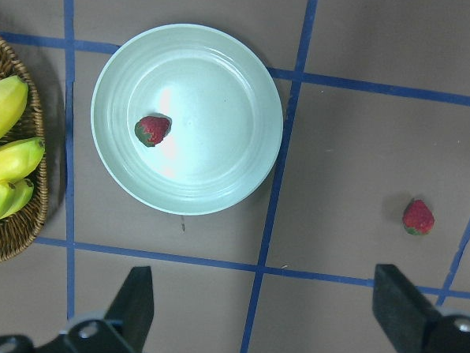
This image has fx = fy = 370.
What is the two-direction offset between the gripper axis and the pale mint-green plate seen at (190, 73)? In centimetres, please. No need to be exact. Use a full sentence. To line the gripper up with the pale mint-green plate seen at (190, 73) in its own frame, it should move 6 centimetres to the left and 10 centimetres up.
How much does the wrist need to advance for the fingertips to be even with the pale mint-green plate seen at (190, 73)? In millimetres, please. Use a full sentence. For the fingertips to be even with the pale mint-green plate seen at (190, 73), the arm must advance 247 millimetres.
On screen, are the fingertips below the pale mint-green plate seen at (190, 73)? Yes.
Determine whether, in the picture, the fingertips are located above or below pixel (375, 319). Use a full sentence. The fingertips appear above pixel (375, 319) in the picture.
